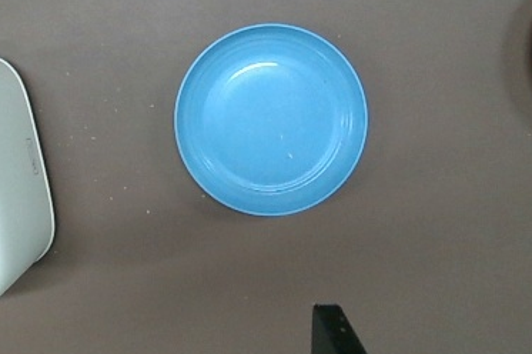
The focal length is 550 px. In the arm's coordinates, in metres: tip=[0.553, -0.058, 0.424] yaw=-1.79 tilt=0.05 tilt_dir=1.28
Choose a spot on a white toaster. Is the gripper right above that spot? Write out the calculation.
White toaster: pixel (3, 160)
Going straight down, the gripper lands at: (196, 132)
Error right in the image ≈ -0.167 m
Error up in the image ≈ -0.010 m
Image right, in the arm's axes = (cos(yaw), sin(yaw)) = (cos(-1.79), sin(-1.79)) = (-0.217, -0.976)
Image up, in the arm's axes = (-sin(yaw), cos(yaw)) = (0.976, -0.217)
Move = error right × image right + error up × image up = -0.167 × (-0.217, -0.976) + (-0.010) × (0.976, -0.217) = (0.026, 0.165) m
Target = tip + move = (0.553, -0.058) + (0.026, 0.165) = (0.579, 0.107) m
Distance to move = √(0.026² + 0.165²) = 0.167 m
Lined up (within 0.02 m)? 0.167 ≥ 0.02, so no
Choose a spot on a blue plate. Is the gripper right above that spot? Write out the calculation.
Blue plate: pixel (271, 120)
Going straight down, the gripper lands at: (196, 132)
Error right in the image ≈ 0.081 m
Error up in the image ≈ 0.011 m
Image right, in the arm's axes = (cos(yaw), sin(yaw)) = (cos(-1.79), sin(-1.79)) = (-0.217, -0.976)
Image up, in the arm's axes = (-sin(yaw), cos(yaw)) = (0.976, -0.217)
Move = error right × image right + error up × image up = 0.081 × (-0.217, -0.976) + 0.011 × (0.976, -0.217) = (-0.007, -0.081) m
Target = tip + move = (0.553, -0.058) + (-0.007, -0.081) = (0.546, -0.139) m
Distance to move = √((-0.007)² + (-0.081)²) = 0.081 m
Lined up (within 0.02 m)? 0.081 ≥ 0.02, so no
